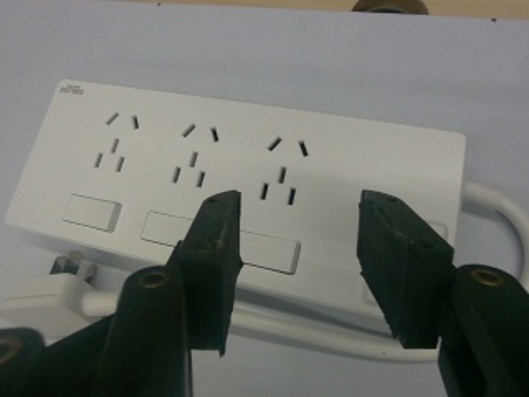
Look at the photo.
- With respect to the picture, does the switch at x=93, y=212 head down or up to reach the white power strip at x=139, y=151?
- up
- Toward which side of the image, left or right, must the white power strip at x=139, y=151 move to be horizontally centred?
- right
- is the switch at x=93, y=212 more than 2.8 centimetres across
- nope
